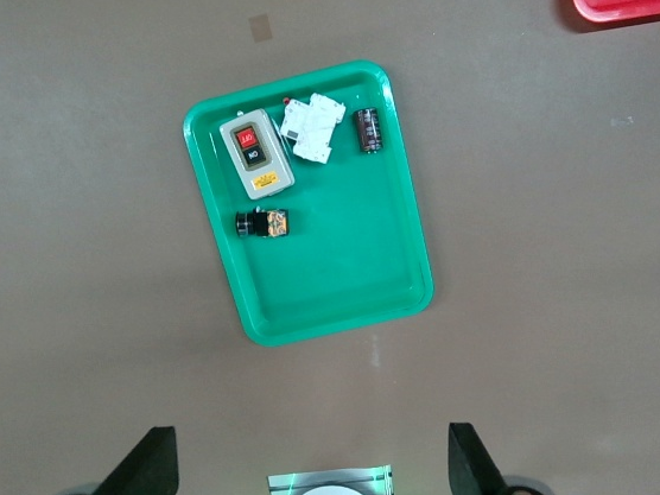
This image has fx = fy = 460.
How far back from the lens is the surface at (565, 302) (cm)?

Somewhere near 63.3 centimeters.

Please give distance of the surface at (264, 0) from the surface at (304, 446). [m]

0.620 meters or so.

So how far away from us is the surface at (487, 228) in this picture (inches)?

Looks like 24.3 inches.

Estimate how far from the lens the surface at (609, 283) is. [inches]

Maybe 24.6 inches.

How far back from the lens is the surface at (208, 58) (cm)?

The surface at (208, 58) sits about 58.7 centimeters away.

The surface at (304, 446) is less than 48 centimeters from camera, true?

no

